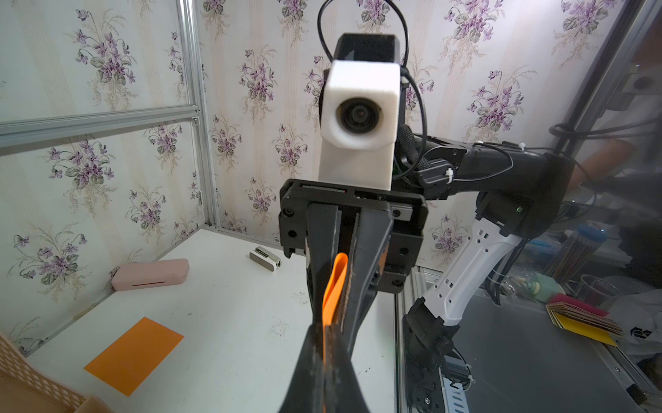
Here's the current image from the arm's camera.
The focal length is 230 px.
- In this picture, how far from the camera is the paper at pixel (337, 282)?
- 10.1 cm.
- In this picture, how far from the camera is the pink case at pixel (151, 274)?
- 61.8 cm.
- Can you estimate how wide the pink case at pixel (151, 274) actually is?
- 7.0 cm.
